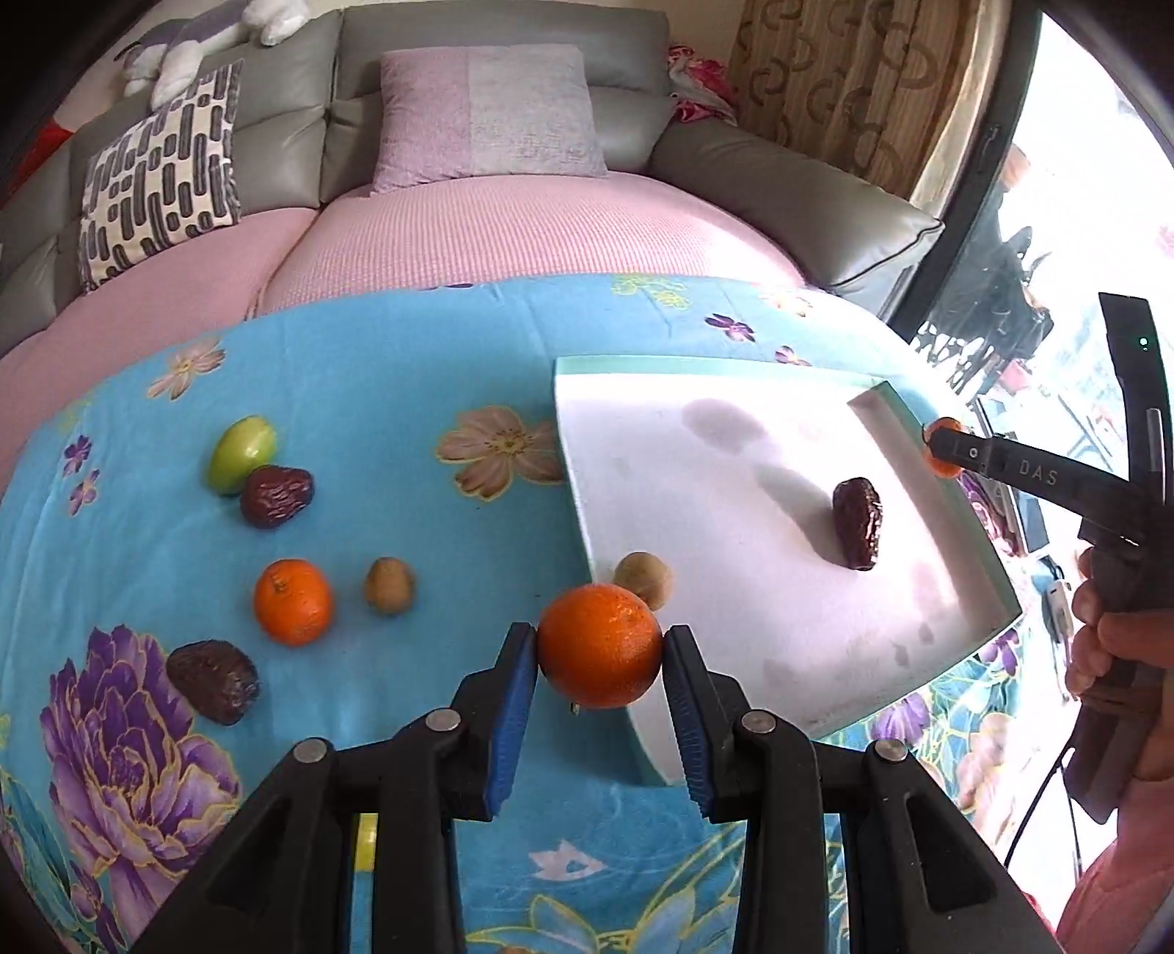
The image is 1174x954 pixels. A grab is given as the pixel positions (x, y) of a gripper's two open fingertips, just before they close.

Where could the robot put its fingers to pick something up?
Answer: [[384, 540], [404, 651]]

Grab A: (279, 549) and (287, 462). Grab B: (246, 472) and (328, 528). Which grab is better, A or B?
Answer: A

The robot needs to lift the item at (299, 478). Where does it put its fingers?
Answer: [[230, 514], [337, 484]]

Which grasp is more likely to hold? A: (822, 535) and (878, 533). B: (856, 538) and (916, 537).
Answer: A

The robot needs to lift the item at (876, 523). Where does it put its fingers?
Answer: [[820, 476], [878, 599]]

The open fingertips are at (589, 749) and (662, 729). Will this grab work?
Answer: Yes

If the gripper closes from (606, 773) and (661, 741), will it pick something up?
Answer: Yes

